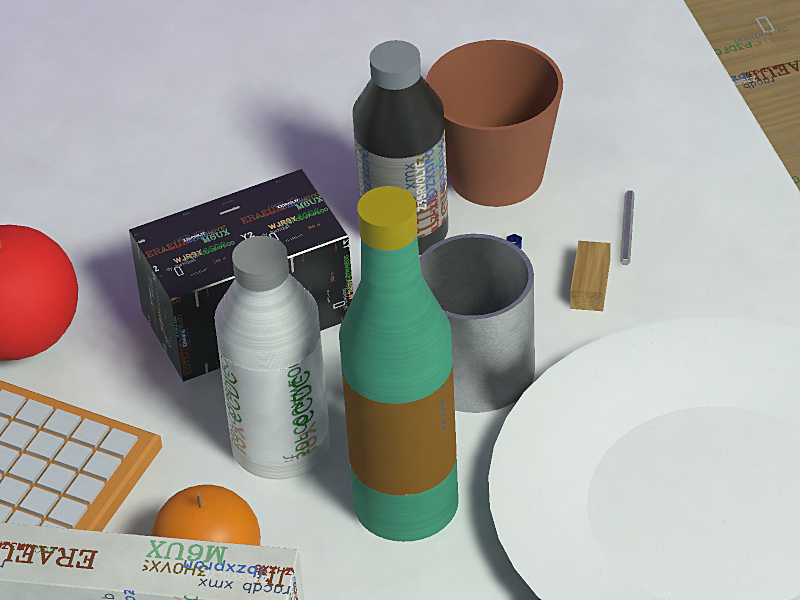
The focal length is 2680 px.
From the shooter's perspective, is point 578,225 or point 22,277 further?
point 578,225

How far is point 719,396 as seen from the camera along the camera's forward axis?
5.139ft

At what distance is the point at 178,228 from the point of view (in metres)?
1.59

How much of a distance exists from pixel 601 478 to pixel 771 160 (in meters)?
0.29

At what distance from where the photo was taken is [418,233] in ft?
5.43

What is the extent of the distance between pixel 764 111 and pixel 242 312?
1687 mm

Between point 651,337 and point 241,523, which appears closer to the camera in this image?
point 241,523

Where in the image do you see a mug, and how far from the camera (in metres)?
(487,339), 1.530 metres

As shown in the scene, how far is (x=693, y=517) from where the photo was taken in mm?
1505

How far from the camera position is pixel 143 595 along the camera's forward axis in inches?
54.00

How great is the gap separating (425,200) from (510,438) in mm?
183

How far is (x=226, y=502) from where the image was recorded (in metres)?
1.46

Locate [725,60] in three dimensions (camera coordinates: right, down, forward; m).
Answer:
(0.379, -0.279, 3.125)

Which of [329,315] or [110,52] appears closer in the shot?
[329,315]

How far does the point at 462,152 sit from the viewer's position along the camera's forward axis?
1.66m

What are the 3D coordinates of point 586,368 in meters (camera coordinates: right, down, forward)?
(0.109, 0.040, 1.568)

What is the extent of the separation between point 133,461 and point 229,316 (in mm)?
123

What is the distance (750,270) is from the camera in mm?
1646
